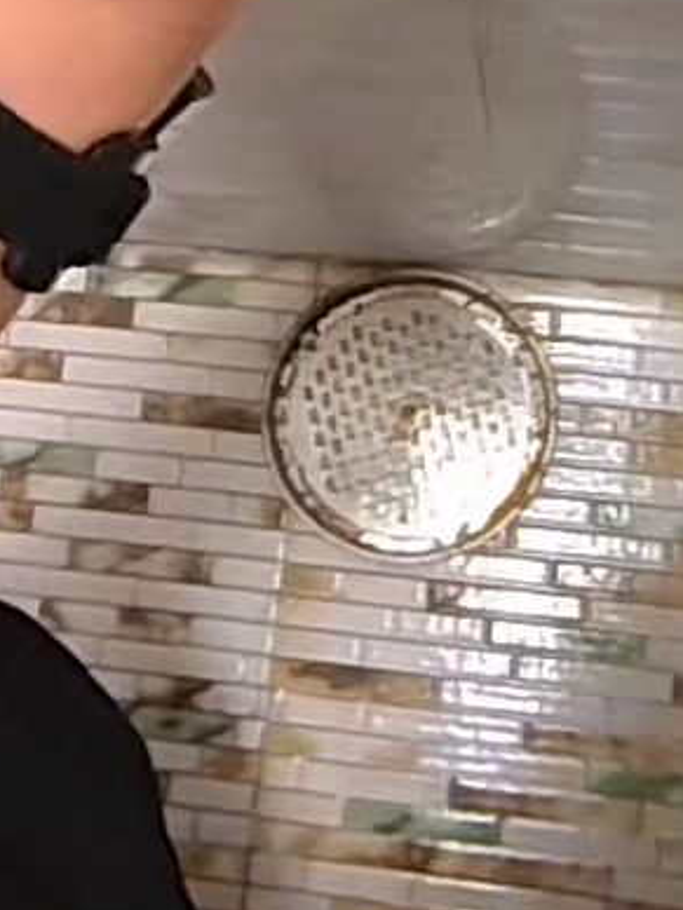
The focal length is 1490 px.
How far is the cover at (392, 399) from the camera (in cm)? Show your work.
Edge pixels: (262, 416), (557, 416)
Physical span ≈ 14.6 cm
Apparent span = 557 − 262 = 295 px
Distance from the camera = focal length × physical span / apparent span = 1490 × 14.6 / 295 = 73.7 cm
